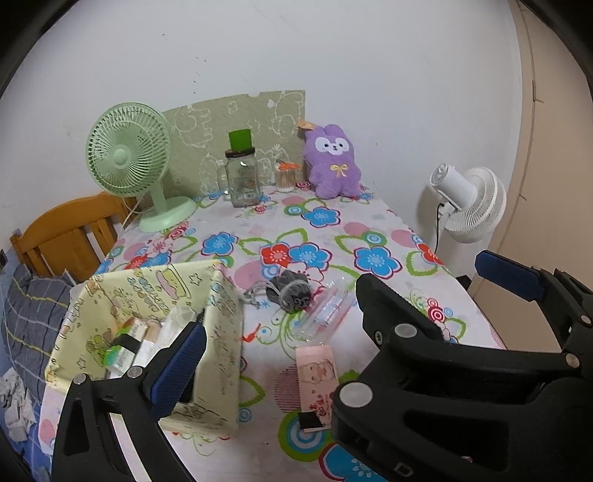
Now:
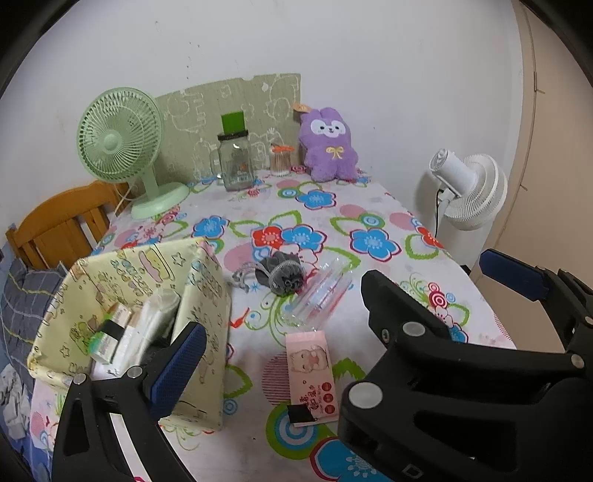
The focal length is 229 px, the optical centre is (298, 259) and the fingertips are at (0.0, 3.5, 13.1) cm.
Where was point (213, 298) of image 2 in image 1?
[230, 316]
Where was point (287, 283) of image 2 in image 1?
[296, 301]
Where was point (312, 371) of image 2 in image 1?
[320, 382]
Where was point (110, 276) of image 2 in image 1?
[126, 292]
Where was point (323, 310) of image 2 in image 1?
[329, 326]
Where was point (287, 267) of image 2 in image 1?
[296, 286]
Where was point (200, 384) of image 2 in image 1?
[221, 394]
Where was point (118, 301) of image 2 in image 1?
[133, 316]
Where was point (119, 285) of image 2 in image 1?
[135, 301]
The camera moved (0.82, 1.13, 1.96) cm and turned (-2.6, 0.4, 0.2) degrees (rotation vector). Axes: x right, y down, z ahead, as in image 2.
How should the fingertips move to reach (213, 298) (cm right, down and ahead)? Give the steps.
Same point in image 1: (230, 316)
Lens distortion: small
Without the rotation = (230, 316) rotated by (2.6, -0.4, -0.2) degrees = (229, 305)
Parallax in x = 229 - 213 = 16 px
Pixels from centre = 229 - 298 = -69 px
Depth = (focal length × move right - pixels from centre × move ahead) / parallax = (229 × 0.82 - (-69) × 1.96) / 16 = (187.78 - (-135.24)) / 16 = 323.02 / 16 = 20.2 cm
Right of the camera ≈ -8.0 cm
Down from the camera ≈ 3.7 cm
Offset = (right, down, depth) - fingertips = (-8.0, 3.7, 20.2) - (0.0, 3.5, 13.1) = (-8.0, 0.2, 7.1) cm
Is that point where the fingertips would close? no
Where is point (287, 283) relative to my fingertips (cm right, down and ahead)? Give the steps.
Same point in image 1: (296, 301)
Lens distortion: small
Without the rotation = (296, 301) rotated by (2.6, -0.4, -0.2) degrees = (295, 290)
Parallax in x = 295 - 287 = 8 px, too small to triangulate
Estimated depth ≈ 24.9 cm
Right of the camera = (x - centre x) × depth / focal length = (287 - 298) × 24.9 / 229 = -1.2 cm
Down from the camera = (y - centre y) × depth / focal length = (283 - 259) × 24.9 / 229 = 2.6 cm
Offset = (right, down, depth) - fingertips = (-1.2, 2.6, 24.9) - (0.0, 3.5, 13.1) = (-1.2, -0.9, 11.8) cm
Is that point where the fingertips would close? no
